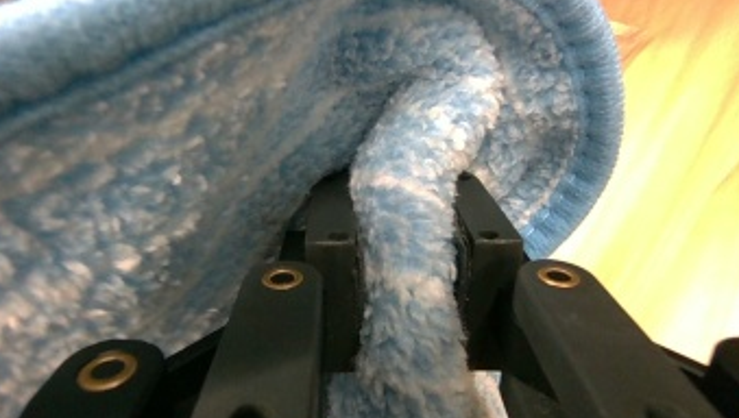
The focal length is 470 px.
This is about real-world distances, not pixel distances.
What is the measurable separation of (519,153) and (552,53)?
0.080 ft

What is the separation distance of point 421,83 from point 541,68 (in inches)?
1.03

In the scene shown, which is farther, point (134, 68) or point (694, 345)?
point (694, 345)

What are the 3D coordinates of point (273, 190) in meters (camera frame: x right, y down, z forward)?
(-0.019, -0.004, 0.093)

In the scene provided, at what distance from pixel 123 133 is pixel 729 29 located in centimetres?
28.4

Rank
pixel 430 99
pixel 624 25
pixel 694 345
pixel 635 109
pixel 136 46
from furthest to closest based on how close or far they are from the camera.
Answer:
pixel 624 25 → pixel 635 109 → pixel 694 345 → pixel 430 99 → pixel 136 46

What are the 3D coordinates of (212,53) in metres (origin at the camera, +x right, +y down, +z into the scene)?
(-0.023, -0.023, 0.069)

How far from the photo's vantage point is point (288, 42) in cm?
7.7

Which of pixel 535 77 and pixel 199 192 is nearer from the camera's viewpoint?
pixel 199 192

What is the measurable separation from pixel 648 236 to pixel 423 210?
0.149 metres

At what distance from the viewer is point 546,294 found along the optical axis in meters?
0.072

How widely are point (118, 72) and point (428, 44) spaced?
56 mm

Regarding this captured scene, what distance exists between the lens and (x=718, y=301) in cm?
17.6

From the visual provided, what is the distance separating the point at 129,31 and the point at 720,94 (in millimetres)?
251

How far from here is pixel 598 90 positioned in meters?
0.104

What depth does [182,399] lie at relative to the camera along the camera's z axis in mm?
64

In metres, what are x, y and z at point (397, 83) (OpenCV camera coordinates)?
(0.006, -0.026, 0.098)

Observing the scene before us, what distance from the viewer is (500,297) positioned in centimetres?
8.3

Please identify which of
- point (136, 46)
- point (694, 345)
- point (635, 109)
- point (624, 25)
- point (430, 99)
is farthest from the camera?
point (624, 25)

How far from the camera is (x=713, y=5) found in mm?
248

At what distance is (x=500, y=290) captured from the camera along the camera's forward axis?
0.272ft

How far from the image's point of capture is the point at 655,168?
210 millimetres

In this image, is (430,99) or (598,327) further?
(430,99)
